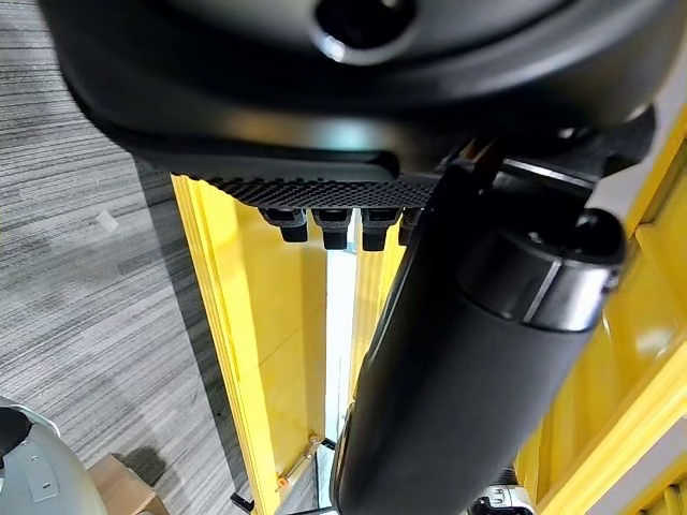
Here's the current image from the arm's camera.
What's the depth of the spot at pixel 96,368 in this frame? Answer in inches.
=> 27.1
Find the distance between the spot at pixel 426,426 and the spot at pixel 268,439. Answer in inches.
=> 44.2
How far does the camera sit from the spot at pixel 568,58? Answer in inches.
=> 1.5
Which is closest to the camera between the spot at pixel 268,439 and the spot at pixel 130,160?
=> spot at pixel 130,160
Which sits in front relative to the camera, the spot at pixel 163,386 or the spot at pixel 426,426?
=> spot at pixel 426,426
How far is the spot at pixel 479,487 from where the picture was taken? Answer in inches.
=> 2.9
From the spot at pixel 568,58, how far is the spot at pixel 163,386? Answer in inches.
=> 40.2
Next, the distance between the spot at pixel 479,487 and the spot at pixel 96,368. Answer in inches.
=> 33.9
